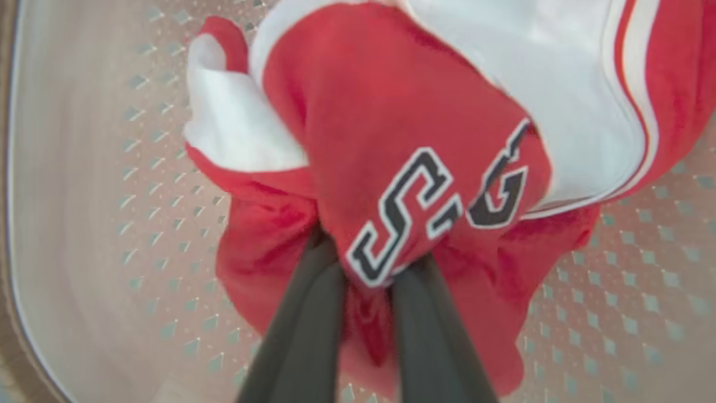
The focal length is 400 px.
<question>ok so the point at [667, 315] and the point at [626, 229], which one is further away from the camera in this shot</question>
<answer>The point at [626, 229] is deeper.</answer>
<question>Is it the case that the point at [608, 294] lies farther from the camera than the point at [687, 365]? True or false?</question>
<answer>true</answer>
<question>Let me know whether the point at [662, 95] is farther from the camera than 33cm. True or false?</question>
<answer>false</answer>
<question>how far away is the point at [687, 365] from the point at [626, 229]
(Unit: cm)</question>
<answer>Estimated: 6.7cm.</answer>
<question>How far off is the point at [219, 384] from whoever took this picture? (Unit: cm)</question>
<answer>Roughly 17.4cm.</answer>
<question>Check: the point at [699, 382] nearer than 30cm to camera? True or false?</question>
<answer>true</answer>
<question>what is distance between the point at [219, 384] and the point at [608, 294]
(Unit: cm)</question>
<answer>The distance is about 18.2cm.</answer>
